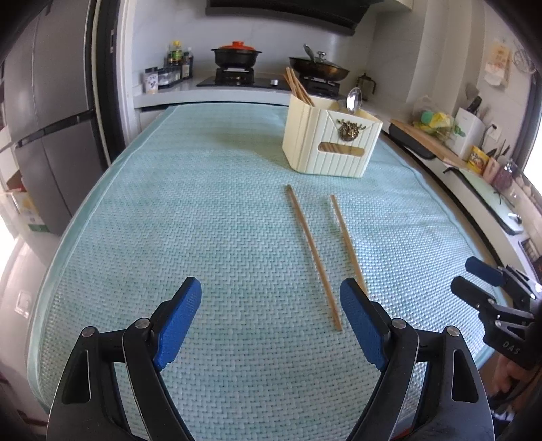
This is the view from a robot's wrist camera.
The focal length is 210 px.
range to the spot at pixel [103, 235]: 0.211 m.
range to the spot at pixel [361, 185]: 0.371 m.
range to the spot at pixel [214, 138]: 0.435 m.
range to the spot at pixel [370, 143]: 0.329 m.
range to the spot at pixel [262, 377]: 0.137 m.
